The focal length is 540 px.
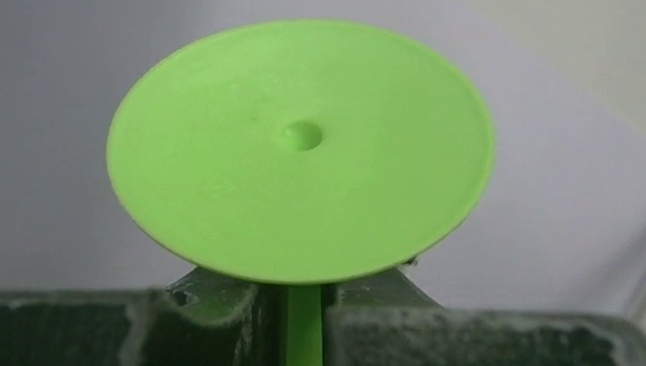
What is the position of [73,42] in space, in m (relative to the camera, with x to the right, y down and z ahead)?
(-0.352, -0.198, 0.748)

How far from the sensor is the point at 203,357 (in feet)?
0.15

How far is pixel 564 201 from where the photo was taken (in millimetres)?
765

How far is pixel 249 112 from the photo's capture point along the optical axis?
10.5 cm

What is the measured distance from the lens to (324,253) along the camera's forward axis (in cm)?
8.6

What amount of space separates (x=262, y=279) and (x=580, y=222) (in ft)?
2.57

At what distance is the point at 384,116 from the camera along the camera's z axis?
0.337ft

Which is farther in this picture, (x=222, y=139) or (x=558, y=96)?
(x=558, y=96)

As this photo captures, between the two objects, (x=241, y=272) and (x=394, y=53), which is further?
(x=394, y=53)

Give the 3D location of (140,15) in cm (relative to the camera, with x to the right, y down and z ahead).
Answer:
(-25.8, -23.7, 74.6)

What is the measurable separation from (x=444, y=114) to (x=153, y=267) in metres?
0.70

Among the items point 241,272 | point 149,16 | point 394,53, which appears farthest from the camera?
point 149,16

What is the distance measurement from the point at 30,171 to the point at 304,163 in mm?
770

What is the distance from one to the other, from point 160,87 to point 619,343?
0.316 feet

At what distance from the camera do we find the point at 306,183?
95 mm

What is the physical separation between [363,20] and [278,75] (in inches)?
26.77

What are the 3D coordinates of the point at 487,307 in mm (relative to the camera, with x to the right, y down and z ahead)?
(232, 173, 760)

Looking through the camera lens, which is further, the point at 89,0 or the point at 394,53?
the point at 89,0

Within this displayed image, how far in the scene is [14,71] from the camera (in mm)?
751

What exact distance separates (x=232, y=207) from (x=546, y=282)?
761mm

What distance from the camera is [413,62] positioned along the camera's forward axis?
0.11 metres

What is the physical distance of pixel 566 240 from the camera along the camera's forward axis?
76.4cm

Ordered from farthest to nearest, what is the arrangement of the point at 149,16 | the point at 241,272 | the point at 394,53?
1. the point at 149,16
2. the point at 394,53
3. the point at 241,272
